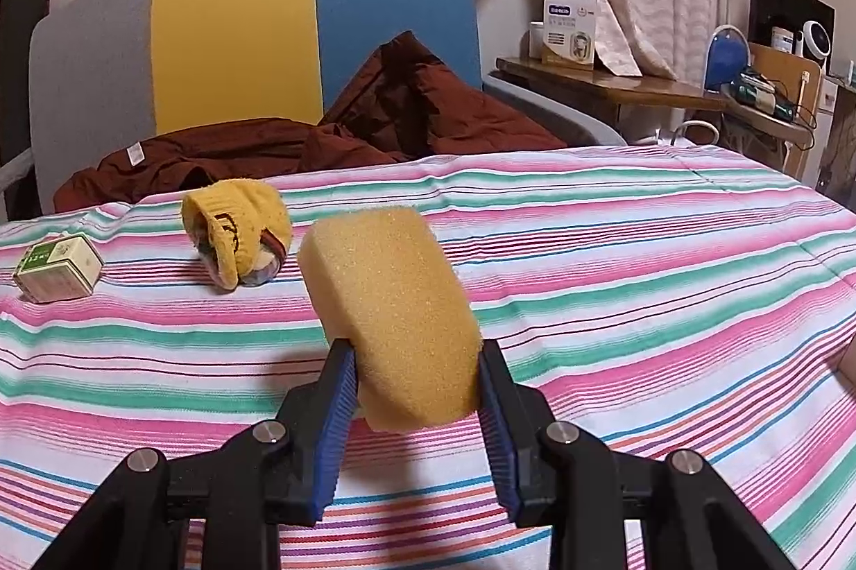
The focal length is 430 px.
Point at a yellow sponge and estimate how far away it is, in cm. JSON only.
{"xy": [396, 315], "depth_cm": 11.2}
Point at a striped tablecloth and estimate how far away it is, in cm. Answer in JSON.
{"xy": [632, 253], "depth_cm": 28.4}
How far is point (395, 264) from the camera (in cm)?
11.9
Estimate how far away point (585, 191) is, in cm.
37.8
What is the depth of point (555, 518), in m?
0.062
